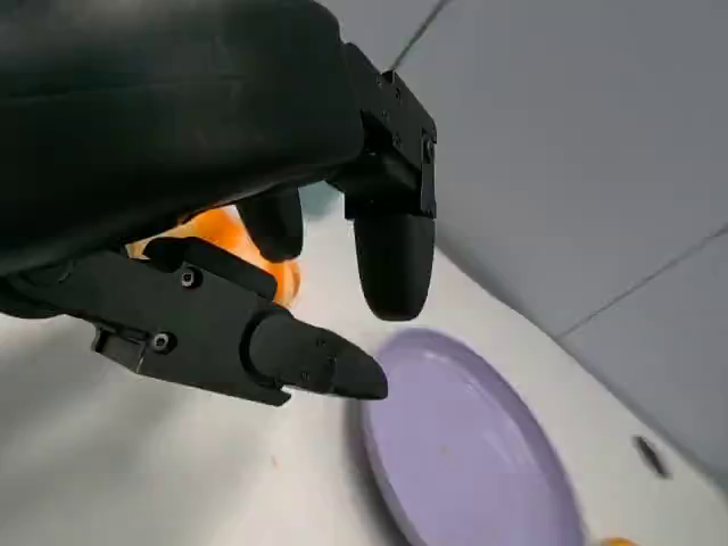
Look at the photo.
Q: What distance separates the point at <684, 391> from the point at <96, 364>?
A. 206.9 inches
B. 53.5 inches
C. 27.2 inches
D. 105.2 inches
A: C.
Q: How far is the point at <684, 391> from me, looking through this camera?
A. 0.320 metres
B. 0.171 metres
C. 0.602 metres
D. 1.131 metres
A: C.
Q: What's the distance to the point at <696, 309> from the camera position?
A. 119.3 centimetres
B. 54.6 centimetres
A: B.
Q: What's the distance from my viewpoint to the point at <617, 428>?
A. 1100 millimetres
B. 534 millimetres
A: B.
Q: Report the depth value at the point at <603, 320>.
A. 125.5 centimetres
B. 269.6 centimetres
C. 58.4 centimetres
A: C.
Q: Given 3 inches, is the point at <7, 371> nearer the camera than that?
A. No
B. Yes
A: A.
